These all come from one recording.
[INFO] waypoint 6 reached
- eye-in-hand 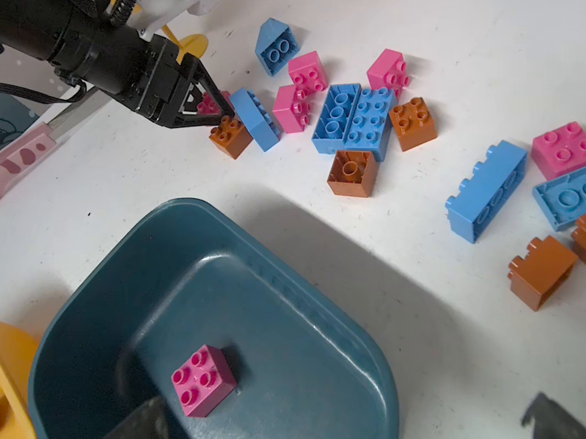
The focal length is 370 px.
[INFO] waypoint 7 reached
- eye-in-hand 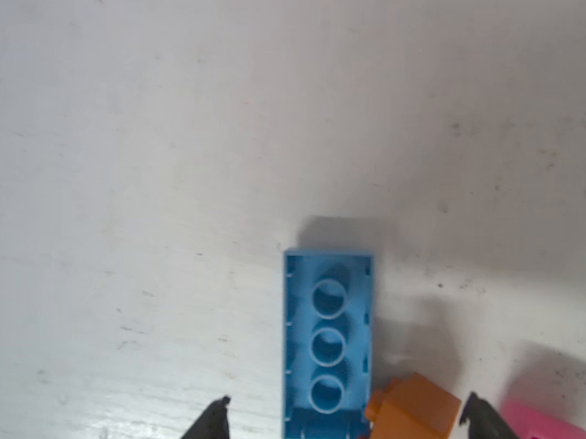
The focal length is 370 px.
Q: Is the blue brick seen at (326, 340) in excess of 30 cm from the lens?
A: no
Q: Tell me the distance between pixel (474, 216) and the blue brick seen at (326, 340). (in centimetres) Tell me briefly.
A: Around 6.9 cm, point to point.
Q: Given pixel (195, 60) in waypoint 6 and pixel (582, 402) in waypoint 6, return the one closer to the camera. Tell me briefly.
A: Pixel (582, 402) in waypoint 6, by the look of it.
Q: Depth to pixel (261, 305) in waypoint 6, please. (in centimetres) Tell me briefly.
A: 29.9 cm, roughly.
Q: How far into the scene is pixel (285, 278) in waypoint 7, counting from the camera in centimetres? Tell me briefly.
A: 13.0 cm.
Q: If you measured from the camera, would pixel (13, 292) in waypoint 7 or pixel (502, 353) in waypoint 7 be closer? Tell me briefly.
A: Pixel (502, 353) in waypoint 7 is in front.
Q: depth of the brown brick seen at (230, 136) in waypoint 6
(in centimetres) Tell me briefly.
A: It's roughly 38.9 cm from the lens.
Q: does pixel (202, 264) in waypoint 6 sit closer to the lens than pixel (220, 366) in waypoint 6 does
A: no
